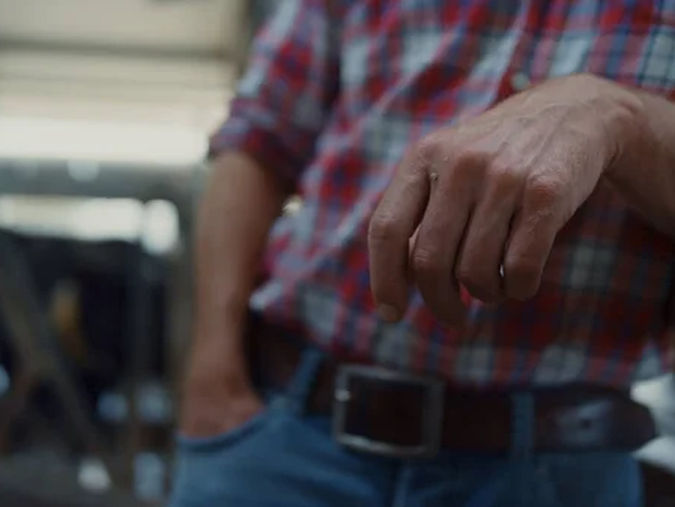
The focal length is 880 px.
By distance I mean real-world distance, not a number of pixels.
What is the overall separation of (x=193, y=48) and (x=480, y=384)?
1698 millimetres

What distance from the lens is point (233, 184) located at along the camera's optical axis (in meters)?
0.84

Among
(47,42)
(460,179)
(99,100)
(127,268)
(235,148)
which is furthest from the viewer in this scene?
(127,268)

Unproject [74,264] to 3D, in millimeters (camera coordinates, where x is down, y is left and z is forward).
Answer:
(23, 567, 1888)

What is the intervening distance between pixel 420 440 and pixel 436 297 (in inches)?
8.4

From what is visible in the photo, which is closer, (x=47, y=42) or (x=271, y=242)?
(x=271, y=242)

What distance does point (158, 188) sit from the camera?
1.69 metres

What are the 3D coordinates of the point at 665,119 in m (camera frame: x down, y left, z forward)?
(-0.07, -0.17, 0.45)

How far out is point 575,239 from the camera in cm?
53

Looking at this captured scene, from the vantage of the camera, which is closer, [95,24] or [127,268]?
[95,24]

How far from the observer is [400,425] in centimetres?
62

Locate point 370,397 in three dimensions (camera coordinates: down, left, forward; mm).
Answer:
(104, -24, 631)

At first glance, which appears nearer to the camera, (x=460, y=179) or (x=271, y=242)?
(x=460, y=179)

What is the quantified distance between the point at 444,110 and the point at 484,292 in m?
0.25

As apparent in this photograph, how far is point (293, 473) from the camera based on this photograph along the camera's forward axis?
0.68 m

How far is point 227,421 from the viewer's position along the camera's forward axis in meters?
0.74

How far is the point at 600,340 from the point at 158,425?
5.28ft

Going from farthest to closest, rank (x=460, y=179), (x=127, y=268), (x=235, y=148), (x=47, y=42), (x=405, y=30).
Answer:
(x=127, y=268)
(x=47, y=42)
(x=235, y=148)
(x=405, y=30)
(x=460, y=179)

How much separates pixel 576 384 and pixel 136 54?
52.7 inches

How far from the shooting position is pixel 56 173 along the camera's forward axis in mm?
1619

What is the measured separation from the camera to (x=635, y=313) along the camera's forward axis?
549 mm

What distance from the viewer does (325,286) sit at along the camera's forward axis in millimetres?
679

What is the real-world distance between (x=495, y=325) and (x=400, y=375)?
8cm
